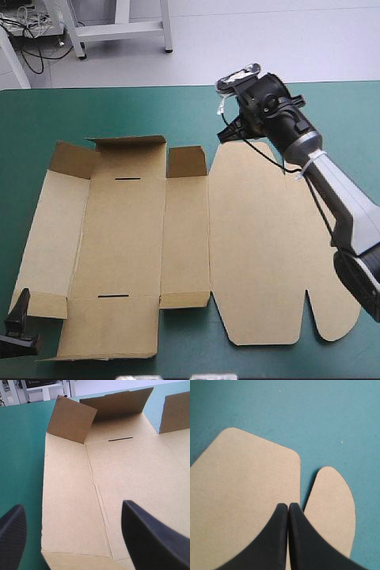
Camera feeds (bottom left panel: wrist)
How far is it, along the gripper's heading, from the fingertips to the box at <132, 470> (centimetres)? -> 25.4 cm
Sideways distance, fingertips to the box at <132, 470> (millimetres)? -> Right 121 mm
